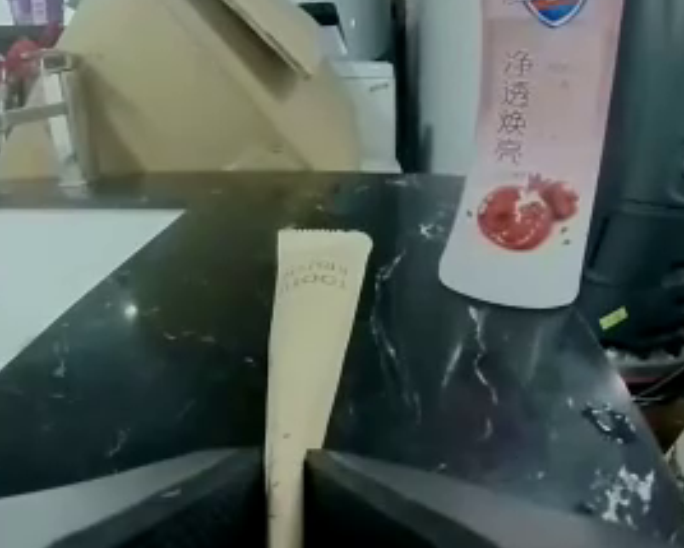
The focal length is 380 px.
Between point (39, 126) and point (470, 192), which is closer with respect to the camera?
point (470, 192)

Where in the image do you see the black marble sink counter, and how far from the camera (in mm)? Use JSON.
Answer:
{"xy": [144, 355], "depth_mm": 168}

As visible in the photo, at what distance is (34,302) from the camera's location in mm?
205

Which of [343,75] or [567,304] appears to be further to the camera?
[343,75]

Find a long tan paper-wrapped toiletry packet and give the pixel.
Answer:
[302, 403]

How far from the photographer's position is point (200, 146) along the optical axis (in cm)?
45.8

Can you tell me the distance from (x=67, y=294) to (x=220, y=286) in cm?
10.6

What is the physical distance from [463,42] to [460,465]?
3.300 feet

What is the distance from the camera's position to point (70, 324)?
185 millimetres

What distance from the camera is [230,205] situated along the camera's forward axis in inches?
14.09

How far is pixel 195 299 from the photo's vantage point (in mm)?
214

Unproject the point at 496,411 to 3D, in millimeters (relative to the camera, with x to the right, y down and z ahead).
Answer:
(62, 54, 146)

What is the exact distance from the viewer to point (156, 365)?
16.3 cm

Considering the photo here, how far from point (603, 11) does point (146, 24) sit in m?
0.437

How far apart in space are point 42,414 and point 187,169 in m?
0.411

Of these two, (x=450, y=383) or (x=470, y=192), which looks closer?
(x=450, y=383)

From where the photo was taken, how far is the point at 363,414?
14.6 centimetres

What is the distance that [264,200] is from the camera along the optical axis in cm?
37.1

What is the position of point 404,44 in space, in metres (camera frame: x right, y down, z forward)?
(0.331, -1.126, 1.740)
